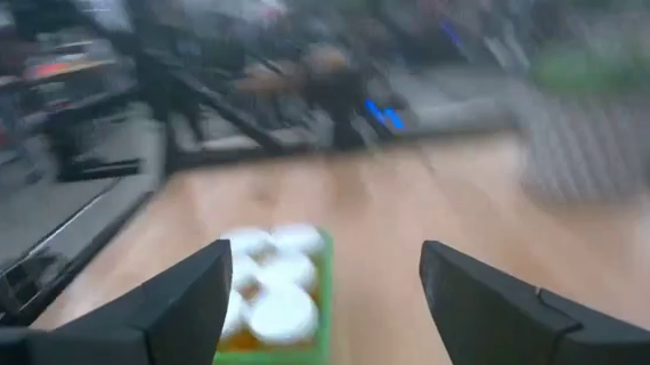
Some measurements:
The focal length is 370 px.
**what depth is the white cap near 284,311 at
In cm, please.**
about 23.8 centimeters

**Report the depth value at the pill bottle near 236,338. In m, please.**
about 0.234 meters

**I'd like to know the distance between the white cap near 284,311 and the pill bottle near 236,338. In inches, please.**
about 1.3 inches

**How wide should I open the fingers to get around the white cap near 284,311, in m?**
about 0.043 meters

